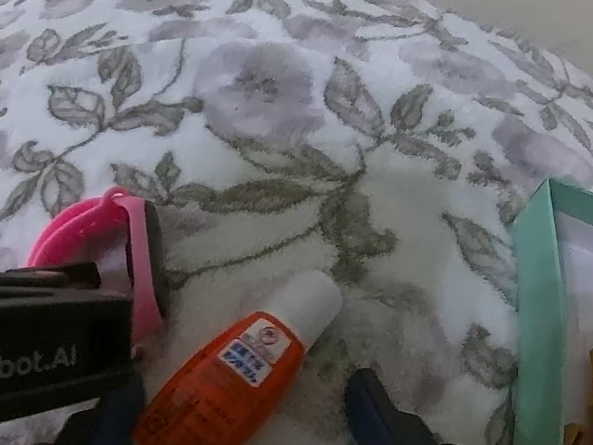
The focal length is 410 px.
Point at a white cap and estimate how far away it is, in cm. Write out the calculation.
Position in the image: (310, 305)
Endpoints: (283, 283), (328, 324)
Apparent size = √((328 - 283)² + (324 - 283)²) = 61 px
Real size ≈ 1.8 cm
Depth = focal length · real size / apparent size = 410 · 1.8 / 61 = 12.1 cm
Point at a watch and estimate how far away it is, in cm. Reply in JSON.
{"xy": [141, 262], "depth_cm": 12.3}
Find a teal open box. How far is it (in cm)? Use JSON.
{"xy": [536, 316], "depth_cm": 11.3}
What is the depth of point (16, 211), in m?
0.157
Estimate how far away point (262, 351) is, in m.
0.109
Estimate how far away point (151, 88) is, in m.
0.192
